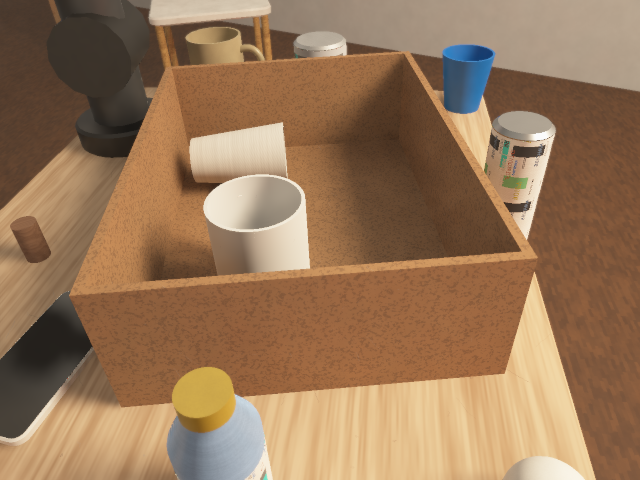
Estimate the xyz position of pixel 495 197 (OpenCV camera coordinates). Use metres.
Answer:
(0.132, -0.032, 0.395)

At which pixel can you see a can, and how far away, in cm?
(519, 161), 45.5 cm

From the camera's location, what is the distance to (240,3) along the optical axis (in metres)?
1.95

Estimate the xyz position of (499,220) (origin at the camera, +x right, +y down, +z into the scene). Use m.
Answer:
(0.130, -0.014, 0.380)

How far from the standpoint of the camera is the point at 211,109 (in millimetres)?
672

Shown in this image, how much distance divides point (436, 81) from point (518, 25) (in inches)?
17.51

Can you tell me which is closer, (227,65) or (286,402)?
(286,402)

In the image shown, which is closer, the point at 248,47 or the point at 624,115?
the point at 248,47

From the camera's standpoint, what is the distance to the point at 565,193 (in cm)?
170.5

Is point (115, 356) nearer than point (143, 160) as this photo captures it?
Yes

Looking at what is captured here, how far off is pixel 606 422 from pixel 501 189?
2.717 ft

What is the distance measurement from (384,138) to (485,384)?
40.1 cm

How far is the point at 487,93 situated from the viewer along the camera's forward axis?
2343mm

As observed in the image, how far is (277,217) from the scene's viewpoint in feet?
1.58

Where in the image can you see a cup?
[465,76]

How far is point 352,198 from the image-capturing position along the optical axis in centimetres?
61.0

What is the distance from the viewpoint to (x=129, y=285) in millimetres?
334

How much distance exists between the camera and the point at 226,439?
0.869ft

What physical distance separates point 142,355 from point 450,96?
58.9cm
